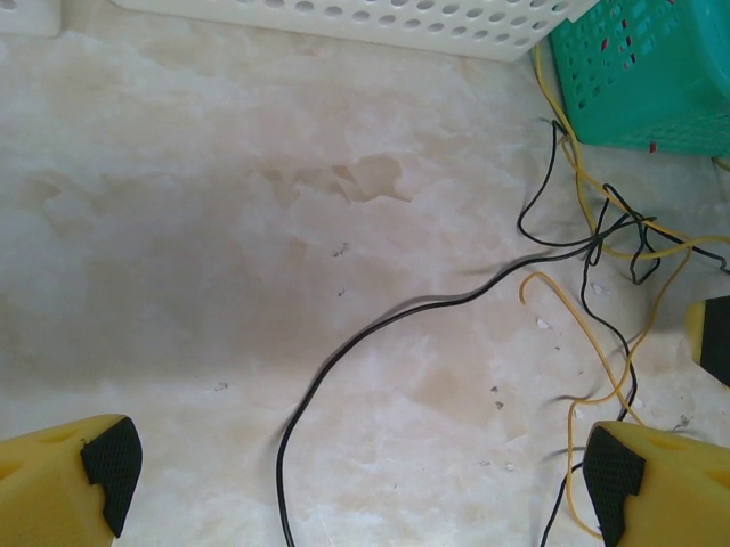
If an object at the centre and the white basket at pixel column 487, row 29 were listed from right to left, would the white basket at pixel column 487, row 29 be listed before or after the centre object?
Answer: before
If the teal basket at pixel column 642, row 63 is the target, which direction of camera turn would correct the aim, left or right?
Answer: right
